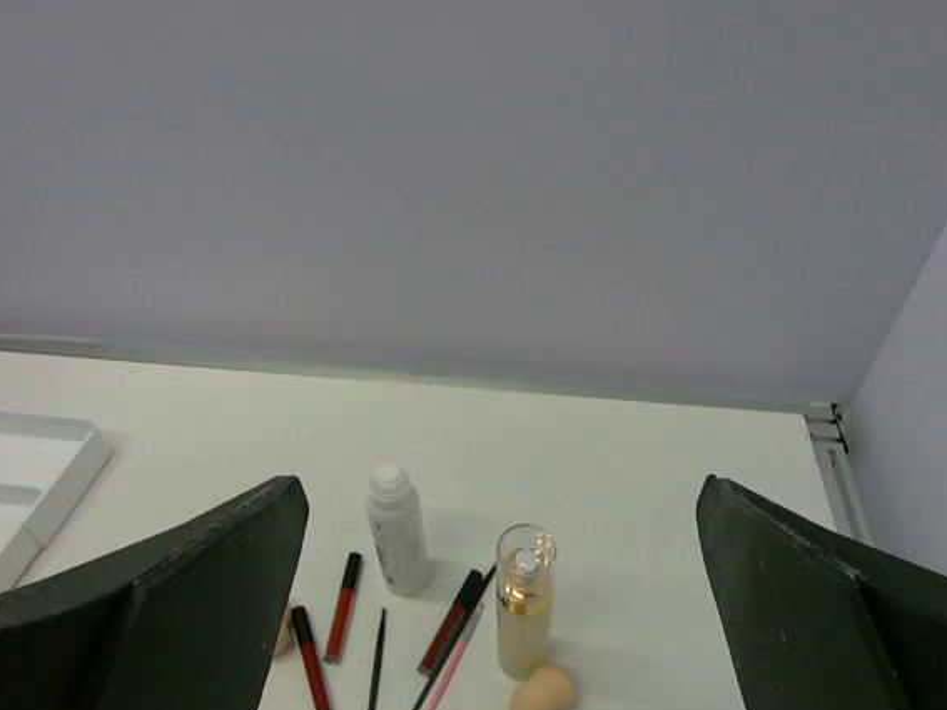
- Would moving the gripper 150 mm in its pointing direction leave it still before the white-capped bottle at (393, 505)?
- Yep
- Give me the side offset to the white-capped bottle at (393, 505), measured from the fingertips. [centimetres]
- Left: 8.2 cm
